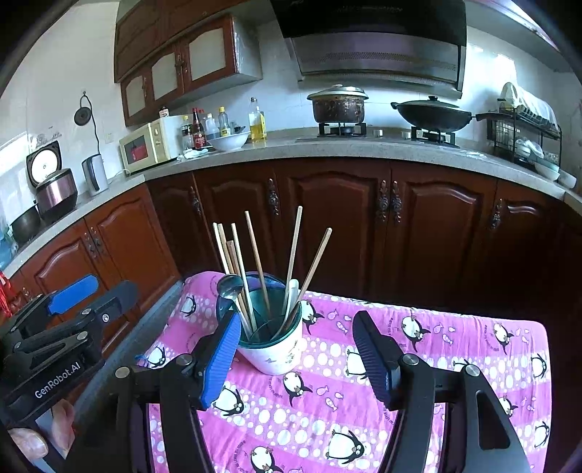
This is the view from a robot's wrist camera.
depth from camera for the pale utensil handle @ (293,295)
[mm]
300 mm
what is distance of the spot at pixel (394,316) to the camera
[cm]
34 cm
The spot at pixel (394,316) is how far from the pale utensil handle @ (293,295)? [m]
0.18 m
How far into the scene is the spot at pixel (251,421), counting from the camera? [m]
0.27 m
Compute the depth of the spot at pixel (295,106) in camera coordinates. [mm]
1041 mm
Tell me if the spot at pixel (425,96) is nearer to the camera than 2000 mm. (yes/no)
yes
